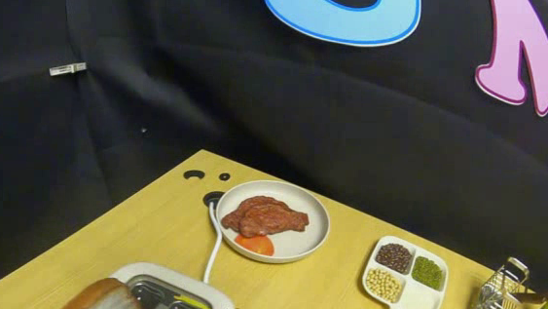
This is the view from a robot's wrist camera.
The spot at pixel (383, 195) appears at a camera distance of 66.5 centimetres.
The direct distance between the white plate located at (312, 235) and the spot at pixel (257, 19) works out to 49.0 centimetres.
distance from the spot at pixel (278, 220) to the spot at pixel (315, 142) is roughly 22.4 centimetres
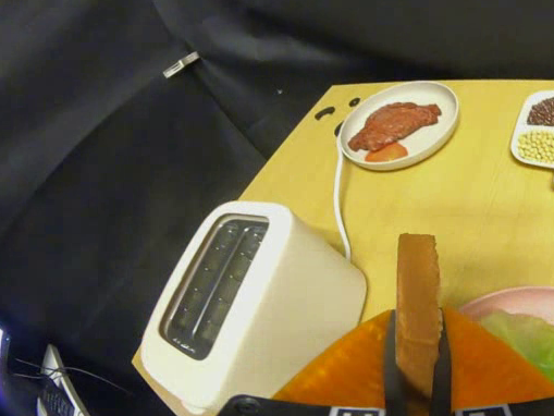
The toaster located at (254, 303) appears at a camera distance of 26.0 centimetres.
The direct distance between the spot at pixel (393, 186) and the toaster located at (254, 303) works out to 30.6 centimetres.
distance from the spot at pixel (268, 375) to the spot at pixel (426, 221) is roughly 27.6 centimetres
